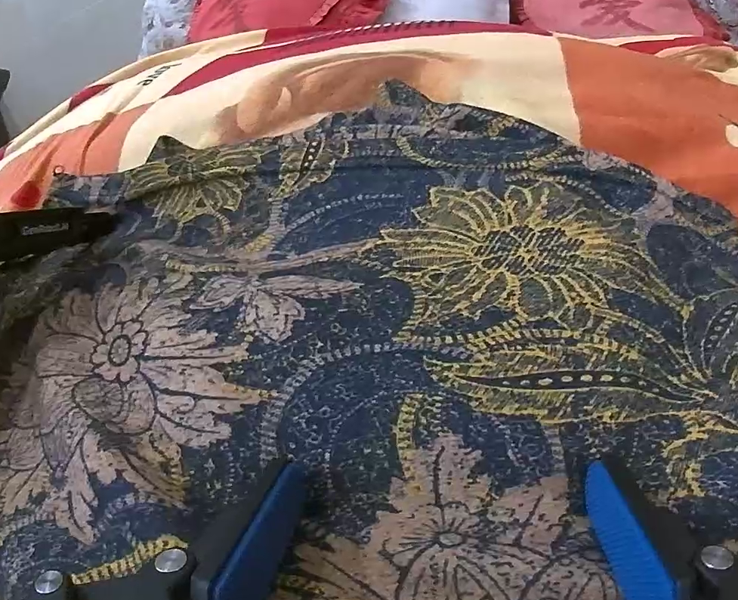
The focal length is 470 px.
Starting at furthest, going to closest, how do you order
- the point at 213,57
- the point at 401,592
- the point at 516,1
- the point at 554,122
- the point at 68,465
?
the point at 516,1 > the point at 213,57 > the point at 554,122 > the point at 68,465 > the point at 401,592

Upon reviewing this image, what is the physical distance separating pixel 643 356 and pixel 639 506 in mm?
59

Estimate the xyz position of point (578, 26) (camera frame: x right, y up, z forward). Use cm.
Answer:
(32.5, 47.1, 62.7)

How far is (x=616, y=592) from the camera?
82mm

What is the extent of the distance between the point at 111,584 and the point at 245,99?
275mm

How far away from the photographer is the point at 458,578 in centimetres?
9.5

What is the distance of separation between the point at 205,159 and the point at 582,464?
0.760 feet

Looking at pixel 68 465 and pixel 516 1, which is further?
pixel 516 1

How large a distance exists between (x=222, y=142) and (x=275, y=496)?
0.228 meters

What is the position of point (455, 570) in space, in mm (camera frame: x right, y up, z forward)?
(19, -64, 96)

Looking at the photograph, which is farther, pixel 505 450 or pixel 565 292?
pixel 565 292

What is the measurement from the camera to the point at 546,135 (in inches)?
7.95

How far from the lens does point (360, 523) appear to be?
0.107 m

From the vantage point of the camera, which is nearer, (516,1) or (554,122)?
(554,122)

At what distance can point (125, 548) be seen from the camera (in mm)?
105

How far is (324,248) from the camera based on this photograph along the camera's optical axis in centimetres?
18.1

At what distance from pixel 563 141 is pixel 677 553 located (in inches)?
7.33

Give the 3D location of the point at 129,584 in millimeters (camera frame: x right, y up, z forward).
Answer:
(-50, -53, 70)

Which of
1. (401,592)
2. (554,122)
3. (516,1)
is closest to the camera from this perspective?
(401,592)

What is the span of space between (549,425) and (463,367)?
3.0cm

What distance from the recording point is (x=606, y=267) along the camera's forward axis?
14.7 centimetres

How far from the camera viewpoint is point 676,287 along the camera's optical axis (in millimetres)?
141

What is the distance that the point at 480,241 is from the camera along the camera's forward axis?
16.7cm
